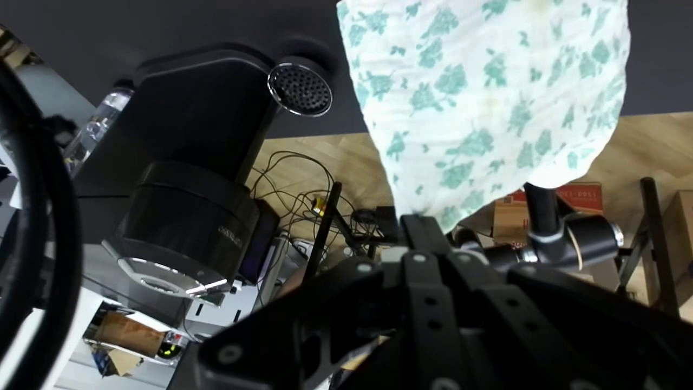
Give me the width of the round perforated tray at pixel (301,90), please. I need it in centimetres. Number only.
9.1
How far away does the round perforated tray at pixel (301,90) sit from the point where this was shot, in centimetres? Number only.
53.5
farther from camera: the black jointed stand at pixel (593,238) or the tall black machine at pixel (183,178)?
tall black machine
